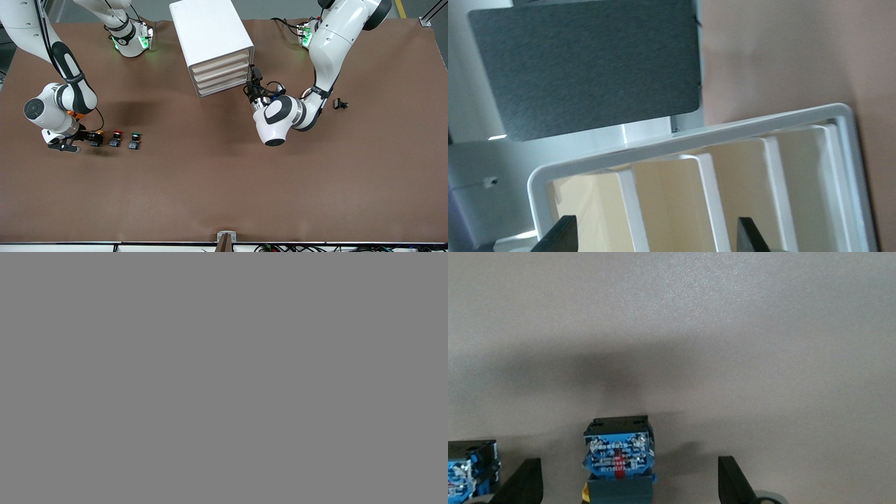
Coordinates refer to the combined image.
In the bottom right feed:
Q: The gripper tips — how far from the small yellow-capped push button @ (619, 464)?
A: approximately 1.0cm
